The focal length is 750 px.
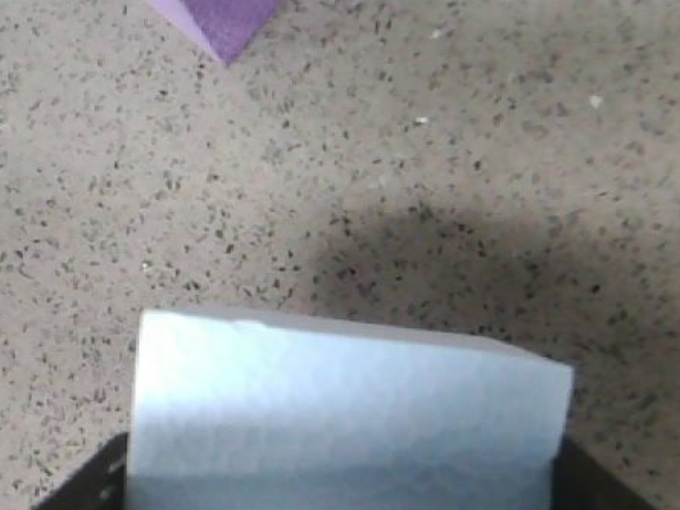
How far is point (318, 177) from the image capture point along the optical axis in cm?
21.3

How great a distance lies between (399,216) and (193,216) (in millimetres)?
59

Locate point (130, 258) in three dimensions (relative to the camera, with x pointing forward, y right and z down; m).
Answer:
(0.215, -0.060, 0.001)

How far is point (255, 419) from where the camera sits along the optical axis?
0.320 ft

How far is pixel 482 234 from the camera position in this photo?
0.680 ft

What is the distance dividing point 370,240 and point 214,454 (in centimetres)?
11.9

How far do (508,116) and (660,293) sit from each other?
0.206 feet

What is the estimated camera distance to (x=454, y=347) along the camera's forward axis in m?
0.10

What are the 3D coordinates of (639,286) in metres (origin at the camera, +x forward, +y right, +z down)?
(0.202, 0.080, 0.008)

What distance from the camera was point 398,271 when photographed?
0.682 ft

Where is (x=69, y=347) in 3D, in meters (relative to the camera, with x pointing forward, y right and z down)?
(0.213, -0.077, 0.026)

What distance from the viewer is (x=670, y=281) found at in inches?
7.94

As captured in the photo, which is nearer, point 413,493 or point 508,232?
point 413,493

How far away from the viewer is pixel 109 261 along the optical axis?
0.21m

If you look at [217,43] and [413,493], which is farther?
[217,43]

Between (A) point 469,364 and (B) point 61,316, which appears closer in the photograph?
(A) point 469,364

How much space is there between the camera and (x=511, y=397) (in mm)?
100

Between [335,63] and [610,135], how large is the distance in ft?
0.26

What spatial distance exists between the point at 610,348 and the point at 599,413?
0.02 metres

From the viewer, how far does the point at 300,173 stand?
0.21 meters

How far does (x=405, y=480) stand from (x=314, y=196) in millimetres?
125
